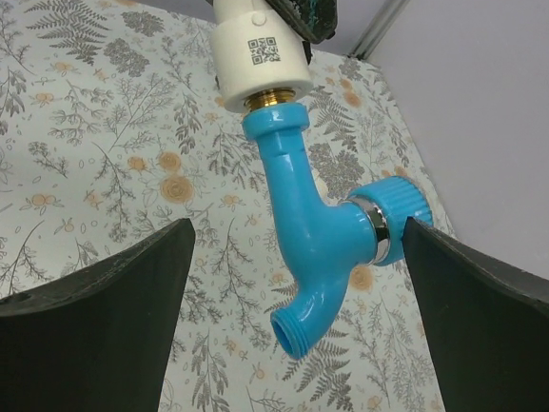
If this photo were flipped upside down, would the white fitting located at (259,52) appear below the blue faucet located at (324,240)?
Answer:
Yes.
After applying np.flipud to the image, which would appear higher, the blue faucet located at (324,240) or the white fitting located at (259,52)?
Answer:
The blue faucet.
